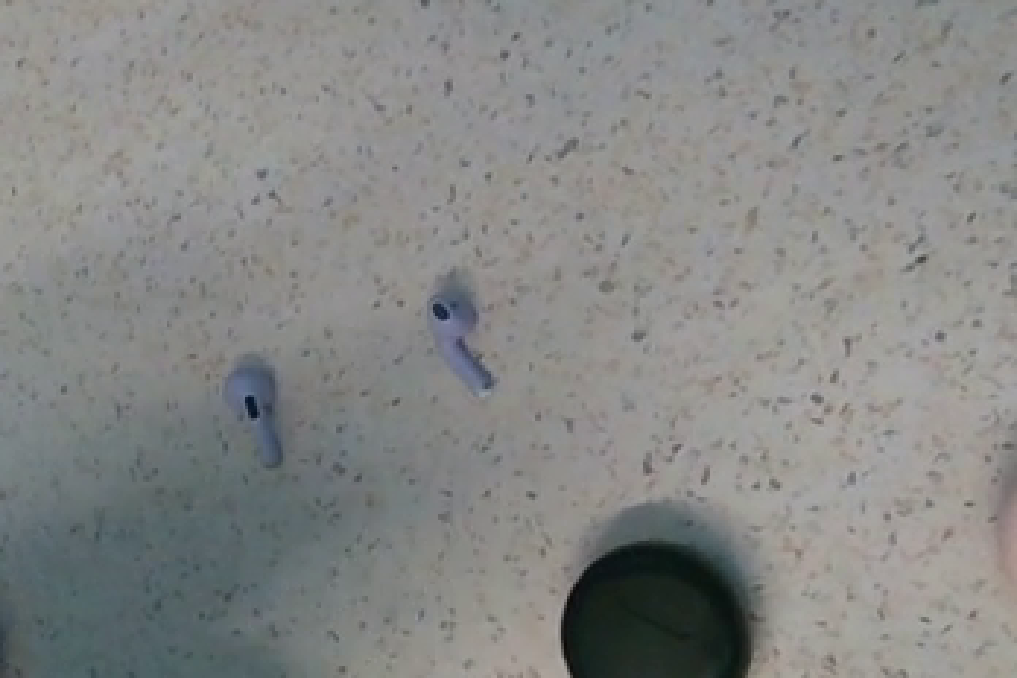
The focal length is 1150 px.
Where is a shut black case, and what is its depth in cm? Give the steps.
Pixel: (656, 638)
Opposite edges: (562, 638), (749, 638)
Span in pixels = 749 - 562 = 187 px
Actual span ≈ 4.7 cm
Distance from the camera = focal length · actual span / span in pixels = 1150 · 4.7 / 187 = 28.9 cm
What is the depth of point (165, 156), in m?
0.41
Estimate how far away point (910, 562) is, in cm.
28.1
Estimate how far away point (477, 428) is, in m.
0.34
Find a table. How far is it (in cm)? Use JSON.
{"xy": [761, 24], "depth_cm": 31.6}
